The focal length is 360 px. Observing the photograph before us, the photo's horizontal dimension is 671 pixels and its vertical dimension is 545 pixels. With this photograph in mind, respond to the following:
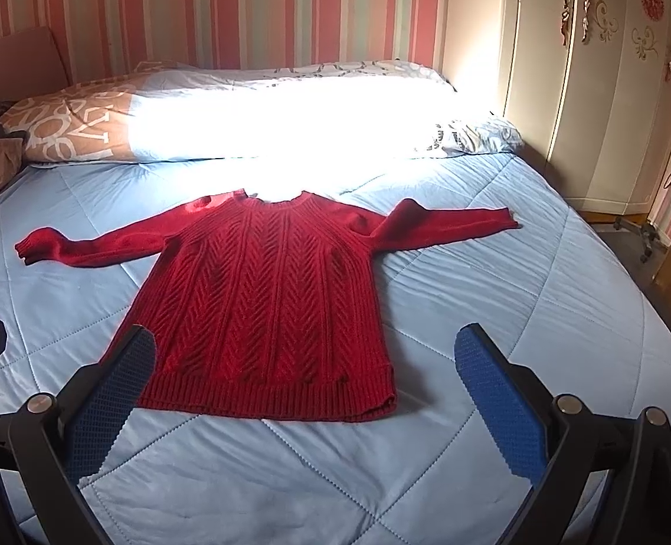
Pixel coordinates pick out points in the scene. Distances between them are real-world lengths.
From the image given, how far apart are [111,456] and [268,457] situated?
20.3 cm

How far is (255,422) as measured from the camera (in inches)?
16.56

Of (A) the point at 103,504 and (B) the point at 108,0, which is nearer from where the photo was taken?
(A) the point at 103,504

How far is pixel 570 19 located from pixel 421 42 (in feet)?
2.795

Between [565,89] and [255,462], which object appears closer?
[255,462]

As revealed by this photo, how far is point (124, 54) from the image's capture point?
4.860ft

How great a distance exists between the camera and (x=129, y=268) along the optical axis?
0.621 meters

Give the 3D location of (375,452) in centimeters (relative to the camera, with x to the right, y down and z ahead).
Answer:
(5.2, 21.8, 40.2)

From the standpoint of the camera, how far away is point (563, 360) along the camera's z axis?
0.495 m

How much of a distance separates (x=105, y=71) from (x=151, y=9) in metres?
0.458

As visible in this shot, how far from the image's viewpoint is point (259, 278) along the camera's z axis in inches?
24.59

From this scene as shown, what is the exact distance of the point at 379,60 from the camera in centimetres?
169.6

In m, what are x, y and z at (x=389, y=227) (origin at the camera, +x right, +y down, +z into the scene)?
(0.108, -0.089, 0.719)

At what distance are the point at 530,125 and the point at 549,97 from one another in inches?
6.50

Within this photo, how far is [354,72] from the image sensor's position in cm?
140.0

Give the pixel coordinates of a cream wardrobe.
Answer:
(596, 55)

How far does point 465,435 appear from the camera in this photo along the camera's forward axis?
1.358 ft

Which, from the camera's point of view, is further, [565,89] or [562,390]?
[565,89]
